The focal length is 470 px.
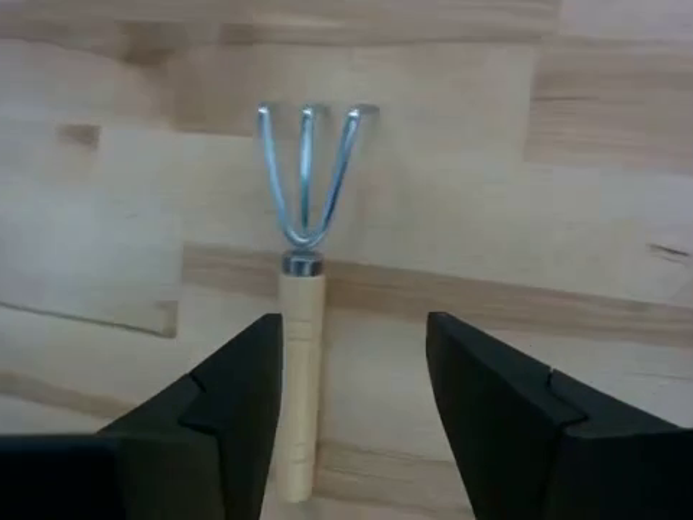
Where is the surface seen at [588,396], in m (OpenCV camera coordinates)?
(0.035, 0.020, 0.071)

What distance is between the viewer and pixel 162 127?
0.624 feet

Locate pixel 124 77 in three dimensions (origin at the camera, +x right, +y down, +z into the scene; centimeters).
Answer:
(-9.3, -7.7, 19.0)

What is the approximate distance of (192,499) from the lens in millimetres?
48

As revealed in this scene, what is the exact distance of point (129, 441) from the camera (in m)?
0.035

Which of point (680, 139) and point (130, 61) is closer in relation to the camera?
point (680, 139)

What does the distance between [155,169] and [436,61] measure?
0.120 meters

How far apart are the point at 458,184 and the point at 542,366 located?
10.4cm

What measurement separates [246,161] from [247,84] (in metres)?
0.030

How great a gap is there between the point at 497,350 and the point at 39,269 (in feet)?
0.678

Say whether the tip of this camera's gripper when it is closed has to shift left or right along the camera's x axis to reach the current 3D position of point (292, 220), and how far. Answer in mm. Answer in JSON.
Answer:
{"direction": "left", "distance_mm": 26}

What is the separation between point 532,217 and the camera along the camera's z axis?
6.78 inches

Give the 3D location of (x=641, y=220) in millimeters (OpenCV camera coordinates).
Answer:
(102, -14, 167)

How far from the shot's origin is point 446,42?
170 mm

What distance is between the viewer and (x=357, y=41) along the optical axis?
17.5 cm

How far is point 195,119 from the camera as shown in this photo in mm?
188

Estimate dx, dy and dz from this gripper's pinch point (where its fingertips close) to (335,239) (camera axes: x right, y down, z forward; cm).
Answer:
(-0.9, -2.6, 7.4)

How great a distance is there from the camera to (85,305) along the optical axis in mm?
205

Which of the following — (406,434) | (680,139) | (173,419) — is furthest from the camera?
(406,434)

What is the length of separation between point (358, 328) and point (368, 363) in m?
0.014

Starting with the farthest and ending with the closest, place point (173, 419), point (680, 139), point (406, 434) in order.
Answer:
1. point (406, 434)
2. point (680, 139)
3. point (173, 419)

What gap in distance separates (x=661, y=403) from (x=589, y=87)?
11.4 cm

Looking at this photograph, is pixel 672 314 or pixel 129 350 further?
pixel 129 350

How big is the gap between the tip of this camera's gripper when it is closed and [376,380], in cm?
8.4

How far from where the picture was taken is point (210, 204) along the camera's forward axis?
19.0cm

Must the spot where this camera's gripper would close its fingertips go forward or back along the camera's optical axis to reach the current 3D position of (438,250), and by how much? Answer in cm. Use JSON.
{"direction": "forward", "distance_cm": 6.9}
